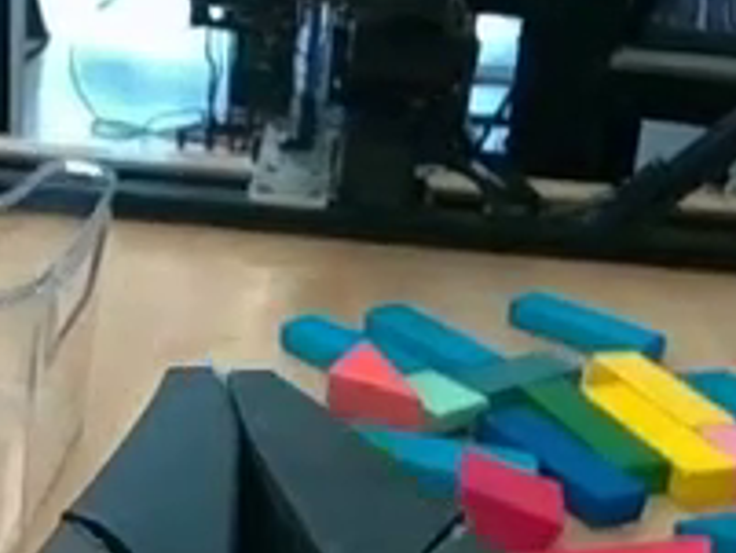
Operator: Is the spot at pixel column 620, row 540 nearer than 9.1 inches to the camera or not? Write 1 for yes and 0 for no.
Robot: 0
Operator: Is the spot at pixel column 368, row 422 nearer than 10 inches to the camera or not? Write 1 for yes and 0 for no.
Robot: 0
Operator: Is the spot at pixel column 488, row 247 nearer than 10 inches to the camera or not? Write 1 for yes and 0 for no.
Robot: 0
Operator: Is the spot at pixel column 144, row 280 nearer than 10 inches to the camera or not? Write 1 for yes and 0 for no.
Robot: 0
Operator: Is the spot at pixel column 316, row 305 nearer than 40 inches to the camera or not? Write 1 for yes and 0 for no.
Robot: 1
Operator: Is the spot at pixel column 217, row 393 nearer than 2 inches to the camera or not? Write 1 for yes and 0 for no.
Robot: 0
